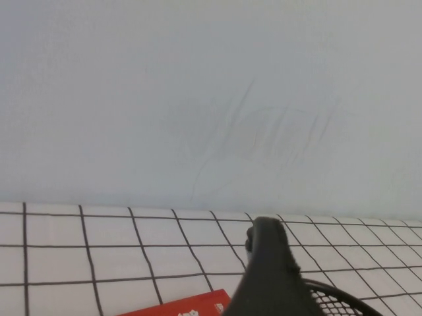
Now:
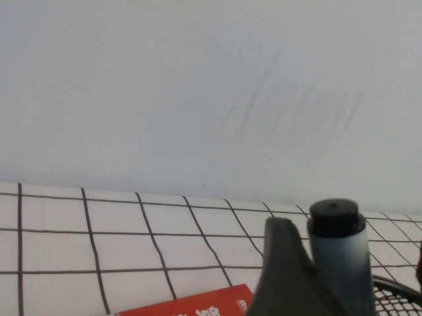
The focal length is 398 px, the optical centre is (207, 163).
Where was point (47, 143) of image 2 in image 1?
[48, 167]
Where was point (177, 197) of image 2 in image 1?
[166, 210]
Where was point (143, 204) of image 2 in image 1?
[135, 218]
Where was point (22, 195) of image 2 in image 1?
[27, 214]
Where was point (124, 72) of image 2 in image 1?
[115, 103]
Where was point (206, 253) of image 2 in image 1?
[190, 262]
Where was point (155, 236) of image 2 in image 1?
[145, 248]
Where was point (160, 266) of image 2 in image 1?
[149, 275]
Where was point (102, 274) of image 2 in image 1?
[97, 284]
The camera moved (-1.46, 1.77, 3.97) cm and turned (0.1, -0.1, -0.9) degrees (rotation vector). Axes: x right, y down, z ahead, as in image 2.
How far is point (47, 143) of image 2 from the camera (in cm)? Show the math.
Same point in image 1: (48, 167)
Lens distortion: small
Corrected for the turn = (48, 167) rotated by (-0.1, 0.1, 0.9) degrees = (49, 165)
Shift in y = 165 - 143 = 22 px
Pixels from centre = 165 - 163 = 2 px
Depth = (focal length * move down - pixels from centre * move ahead) / shift = (398 * 1.77 - 2 * 3.97) / 22 = (704.46 - 7.94) / 22 = 696.52 / 22 = 31.7 cm
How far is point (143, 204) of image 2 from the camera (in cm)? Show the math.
Same point in image 1: (135, 218)
Lens distortion: small
Corrected for the turn = (135, 218) rotated by (-0.1, 0.1, 0.9) degrees = (135, 218)
Shift in y = 218 - 204 = 14 px
Pixels from centre = 218 - 163 = 55 px
Depth = (focal length * move down - pixels from centre * move ahead) / shift = (398 * 1.77 - 55 * 3.97) / 14 = (704.46 - 218.35) / 14 = 486.11 / 14 = 34.7 cm
